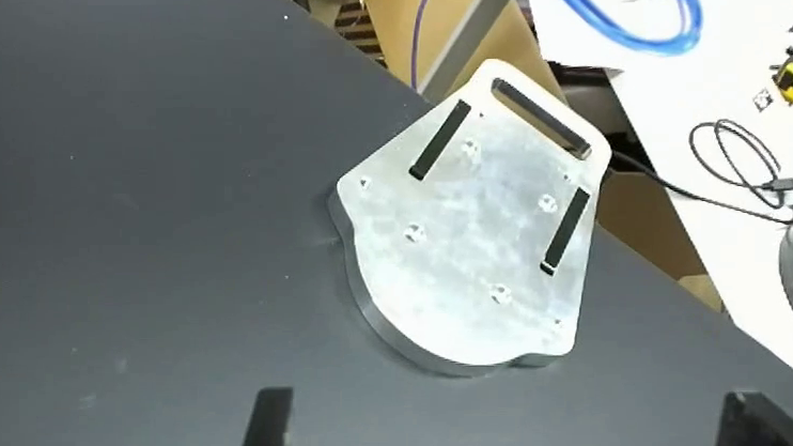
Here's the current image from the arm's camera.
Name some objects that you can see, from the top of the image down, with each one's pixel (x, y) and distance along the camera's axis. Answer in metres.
1. cardboard box: [635, 209]; 0.744 m
2. silver metal plate: [466, 235]; 0.528 m

